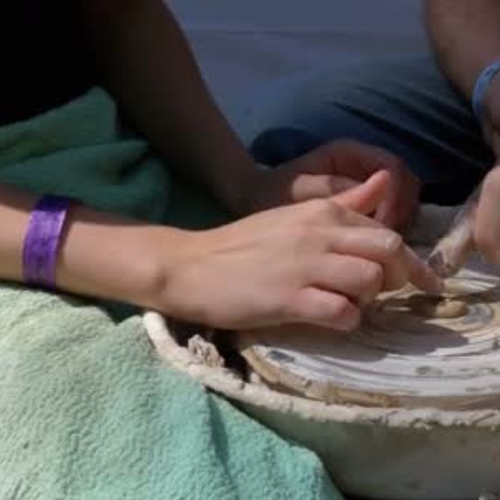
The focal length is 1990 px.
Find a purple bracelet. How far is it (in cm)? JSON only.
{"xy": [43, 241], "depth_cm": 141.3}
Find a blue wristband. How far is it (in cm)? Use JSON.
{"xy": [485, 83], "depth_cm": 177.0}
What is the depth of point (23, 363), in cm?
135.1
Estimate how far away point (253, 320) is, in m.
1.375
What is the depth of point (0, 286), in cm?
143.3
